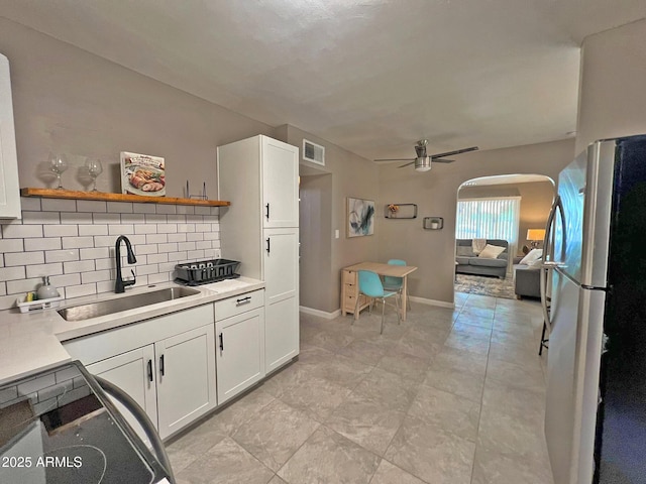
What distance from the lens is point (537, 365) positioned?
8.50 feet

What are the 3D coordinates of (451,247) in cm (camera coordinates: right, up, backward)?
(202, -9, -429)

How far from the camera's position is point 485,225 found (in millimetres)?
7445

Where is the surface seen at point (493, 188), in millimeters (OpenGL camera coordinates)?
(4597, 1459, -7367)

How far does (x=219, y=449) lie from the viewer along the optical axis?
1628 millimetres

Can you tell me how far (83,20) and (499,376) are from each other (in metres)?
3.82

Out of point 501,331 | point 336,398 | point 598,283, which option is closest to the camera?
point 598,283

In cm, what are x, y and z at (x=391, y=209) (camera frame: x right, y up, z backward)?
(119, 57, -477)

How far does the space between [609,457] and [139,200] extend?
264 cm

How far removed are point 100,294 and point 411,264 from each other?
13.7 feet

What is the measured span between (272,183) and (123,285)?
1.26m

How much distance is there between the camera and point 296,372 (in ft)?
8.04

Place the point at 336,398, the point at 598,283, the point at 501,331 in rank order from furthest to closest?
the point at 501,331
the point at 336,398
the point at 598,283

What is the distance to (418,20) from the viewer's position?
56.8 inches

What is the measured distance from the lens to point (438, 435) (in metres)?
1.76

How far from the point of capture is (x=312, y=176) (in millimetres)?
3826

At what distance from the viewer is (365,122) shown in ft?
9.51

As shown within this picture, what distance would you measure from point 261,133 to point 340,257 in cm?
194

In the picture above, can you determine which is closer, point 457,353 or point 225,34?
point 225,34

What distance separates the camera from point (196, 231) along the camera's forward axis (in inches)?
90.9

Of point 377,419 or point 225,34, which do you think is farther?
point 377,419

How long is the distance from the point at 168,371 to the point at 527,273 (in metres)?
5.31

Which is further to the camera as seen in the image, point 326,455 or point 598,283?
point 326,455
